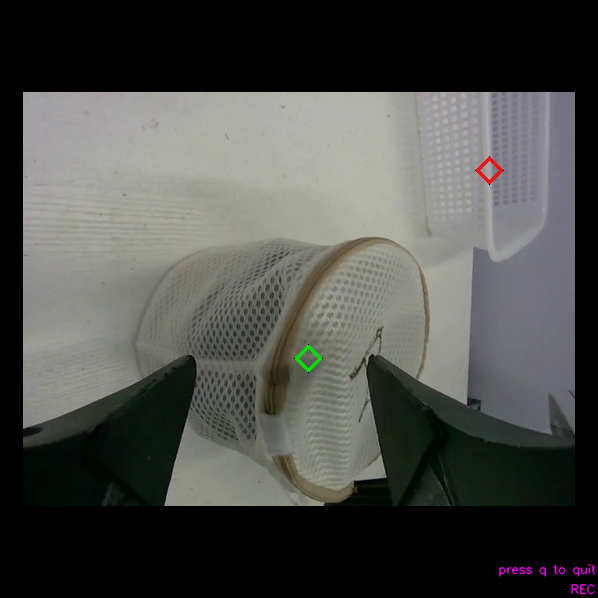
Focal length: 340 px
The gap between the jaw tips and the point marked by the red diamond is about 37.7 centimetres.
